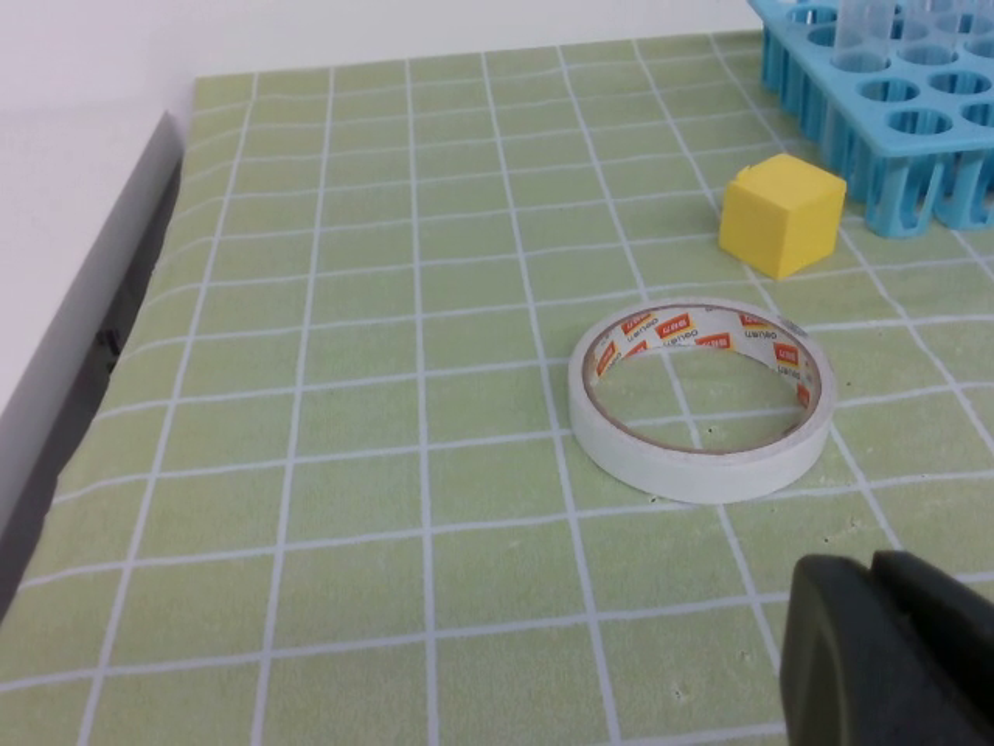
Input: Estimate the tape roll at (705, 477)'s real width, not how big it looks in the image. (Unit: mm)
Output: About 91 mm.
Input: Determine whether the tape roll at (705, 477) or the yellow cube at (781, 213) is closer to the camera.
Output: the tape roll
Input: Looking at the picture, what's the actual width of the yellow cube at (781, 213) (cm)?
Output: Roughly 5.3 cm.
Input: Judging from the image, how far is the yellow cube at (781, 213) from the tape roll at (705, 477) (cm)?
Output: My estimate is 14.1 cm.
